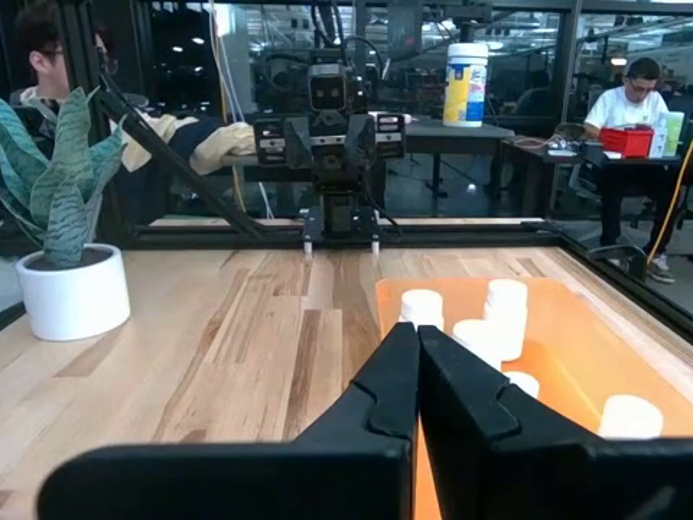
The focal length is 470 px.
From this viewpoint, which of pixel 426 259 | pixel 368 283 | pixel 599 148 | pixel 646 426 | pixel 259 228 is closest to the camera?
pixel 646 426

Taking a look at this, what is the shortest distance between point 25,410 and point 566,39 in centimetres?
363.4

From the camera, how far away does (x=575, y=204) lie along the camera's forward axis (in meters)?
3.110

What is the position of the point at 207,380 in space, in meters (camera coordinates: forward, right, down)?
(0.424, -0.123, 0.107)

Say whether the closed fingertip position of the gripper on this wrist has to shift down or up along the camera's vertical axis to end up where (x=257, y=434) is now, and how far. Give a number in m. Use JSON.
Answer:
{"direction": "down", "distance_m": 0.112}

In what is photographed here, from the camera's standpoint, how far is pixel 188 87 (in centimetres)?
319.6

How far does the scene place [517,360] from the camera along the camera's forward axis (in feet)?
1.458

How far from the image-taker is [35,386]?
420 millimetres

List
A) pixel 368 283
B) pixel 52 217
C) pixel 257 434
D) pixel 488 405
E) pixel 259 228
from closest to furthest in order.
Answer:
pixel 488 405 → pixel 257 434 → pixel 52 217 → pixel 368 283 → pixel 259 228

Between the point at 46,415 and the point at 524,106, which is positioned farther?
the point at 524,106

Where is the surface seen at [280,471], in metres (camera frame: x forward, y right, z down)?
(0.036, -0.005, 0.016)

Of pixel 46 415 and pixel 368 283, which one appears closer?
pixel 46 415

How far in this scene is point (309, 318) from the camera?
53.6 cm

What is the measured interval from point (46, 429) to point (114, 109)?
467 mm

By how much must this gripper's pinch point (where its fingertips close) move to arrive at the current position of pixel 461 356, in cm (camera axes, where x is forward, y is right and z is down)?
(-2.4, 0.3, -0.1)

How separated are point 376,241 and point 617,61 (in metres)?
3.332

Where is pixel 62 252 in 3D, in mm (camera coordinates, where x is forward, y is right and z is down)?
(478, -278, -8)

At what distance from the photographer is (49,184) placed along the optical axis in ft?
1.445

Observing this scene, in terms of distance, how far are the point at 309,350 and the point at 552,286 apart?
250 millimetres

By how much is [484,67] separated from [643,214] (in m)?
2.289

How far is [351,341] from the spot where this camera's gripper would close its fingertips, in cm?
38.3

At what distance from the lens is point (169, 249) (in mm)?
764

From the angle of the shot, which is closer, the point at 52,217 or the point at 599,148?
the point at 52,217

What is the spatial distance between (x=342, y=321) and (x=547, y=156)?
2065mm

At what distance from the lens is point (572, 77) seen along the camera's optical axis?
320.4 centimetres

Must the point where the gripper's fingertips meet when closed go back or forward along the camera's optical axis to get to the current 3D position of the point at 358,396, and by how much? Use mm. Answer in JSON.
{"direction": "back", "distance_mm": 38}

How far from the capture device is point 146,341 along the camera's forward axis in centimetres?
49.2
